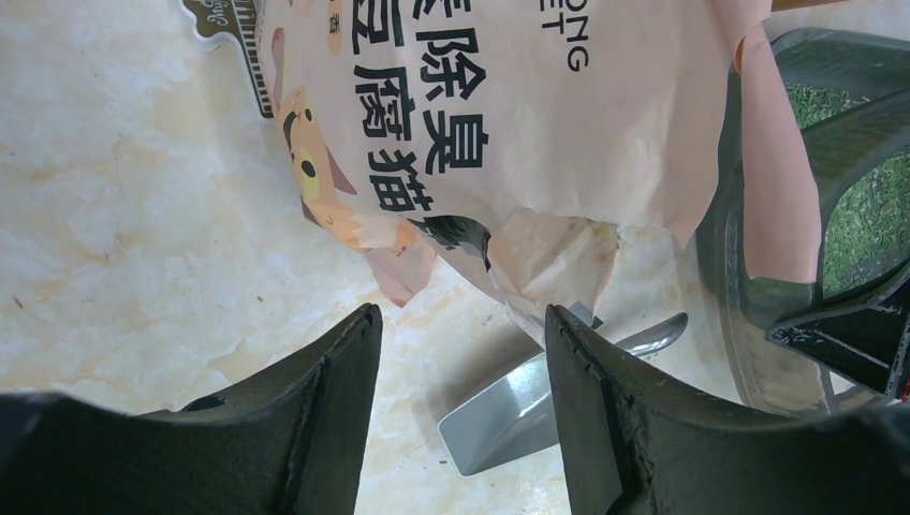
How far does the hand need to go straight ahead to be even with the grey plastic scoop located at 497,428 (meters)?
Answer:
0.059 metres.
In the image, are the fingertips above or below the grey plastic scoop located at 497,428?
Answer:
Above.
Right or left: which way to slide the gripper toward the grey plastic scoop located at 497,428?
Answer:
Right.
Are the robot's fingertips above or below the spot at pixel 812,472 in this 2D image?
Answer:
Above.
